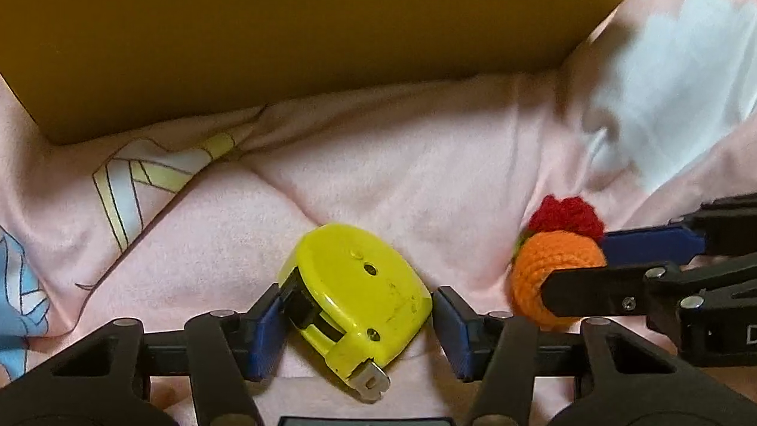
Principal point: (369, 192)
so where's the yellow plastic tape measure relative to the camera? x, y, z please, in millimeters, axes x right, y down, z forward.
(-4, 33, 136)
